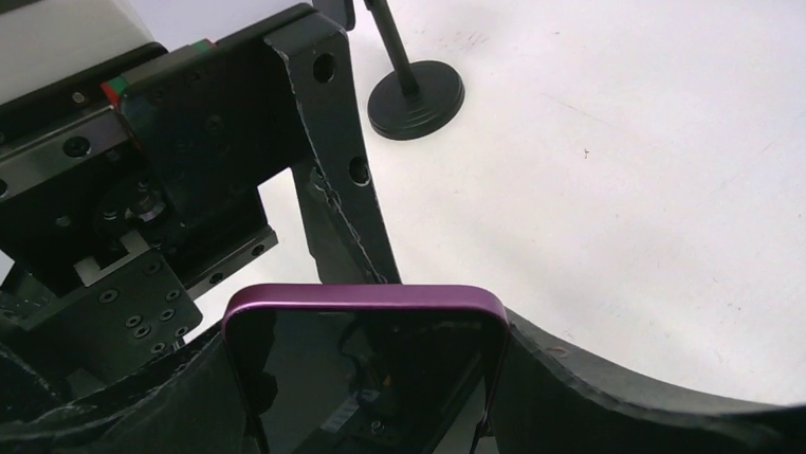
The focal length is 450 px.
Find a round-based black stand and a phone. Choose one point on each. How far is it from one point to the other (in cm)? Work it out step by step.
Round-based black stand: pixel (417, 96), depth: about 51.1 cm
Phone: pixel (364, 360), depth: about 11.1 cm
Difference in the image plane: about 20.7 cm
Depth difference = 51.1 - 11.1 = 40.0 cm
Distance = sqrt(difference in the image plane^2 + depth difference^2) = sqrt(20.7^2 + 40.0^2) = 45.0 cm
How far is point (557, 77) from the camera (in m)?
0.47
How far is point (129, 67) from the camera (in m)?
0.11
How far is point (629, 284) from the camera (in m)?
0.34
